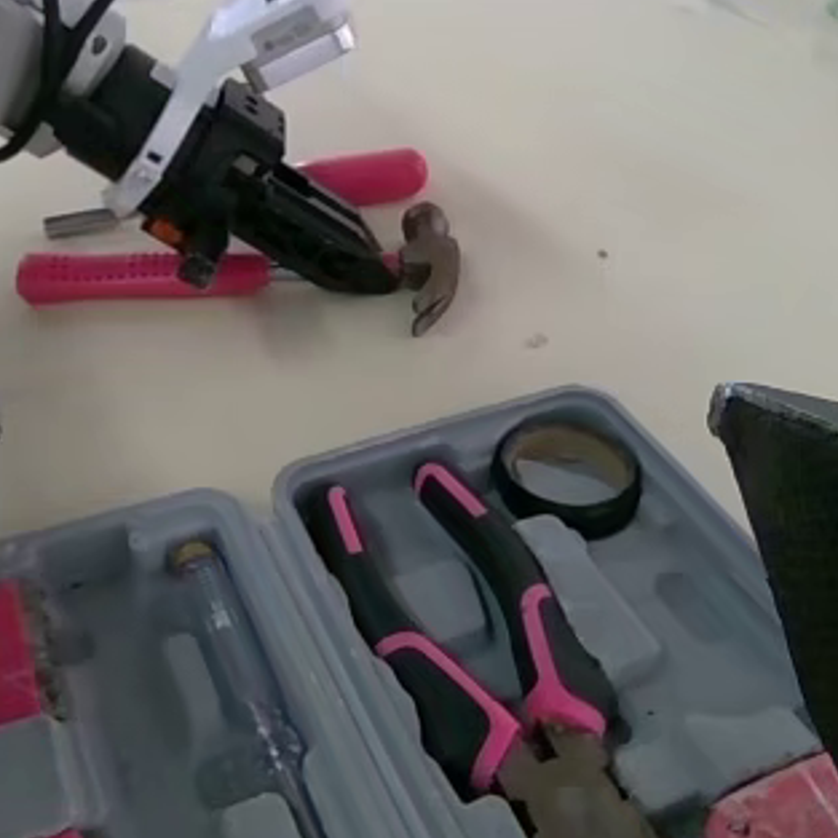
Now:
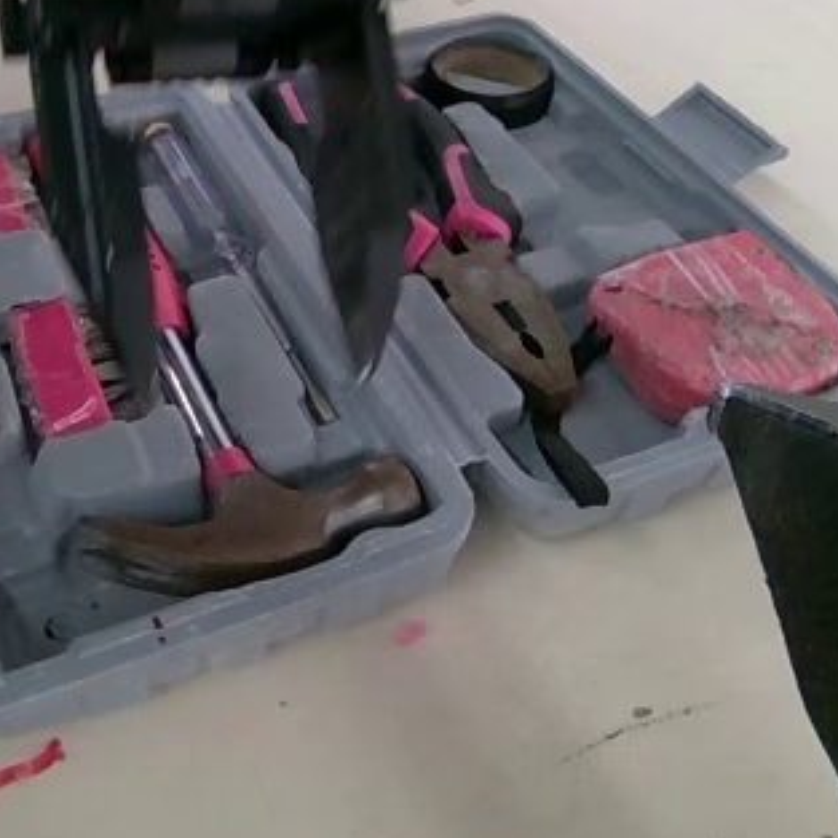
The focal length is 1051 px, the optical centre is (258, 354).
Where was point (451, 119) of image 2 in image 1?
[526, 540]
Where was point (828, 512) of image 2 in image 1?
on the gripper
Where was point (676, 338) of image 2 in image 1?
out of view
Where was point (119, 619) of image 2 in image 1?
out of view
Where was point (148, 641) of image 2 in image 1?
out of view
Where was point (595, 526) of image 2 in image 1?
out of view
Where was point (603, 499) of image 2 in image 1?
out of view
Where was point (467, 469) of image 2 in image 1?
out of view
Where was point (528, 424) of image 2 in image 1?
out of view
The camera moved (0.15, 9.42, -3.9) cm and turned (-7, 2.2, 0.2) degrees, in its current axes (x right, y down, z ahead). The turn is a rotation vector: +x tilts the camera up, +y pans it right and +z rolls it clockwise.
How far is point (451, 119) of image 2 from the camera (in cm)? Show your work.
Same point in image 1: (526, 540)
Lens distortion: small
Without the rotation = (526, 540) rotated by (7, -2.2, -0.2) degrees = (480, 408)
Disparity in y = 408 − 119 = 289 px
Pixels from centre = 408 − 354 = 54 px
Depth = (focal length × move down − pixels from centre × move ahead) ÷ disparity = (1051 × 9.42 − 54 × (-3.9)) ÷ 289 = (9900.42 − (-210.6)) ÷ 289 = 10111.02 ÷ 289 = 35.0 cm
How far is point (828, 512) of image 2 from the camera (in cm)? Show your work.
Same point in image 1: it moves with the camera, so can't triangulate
Depth by eye ≈ 8.3 cm
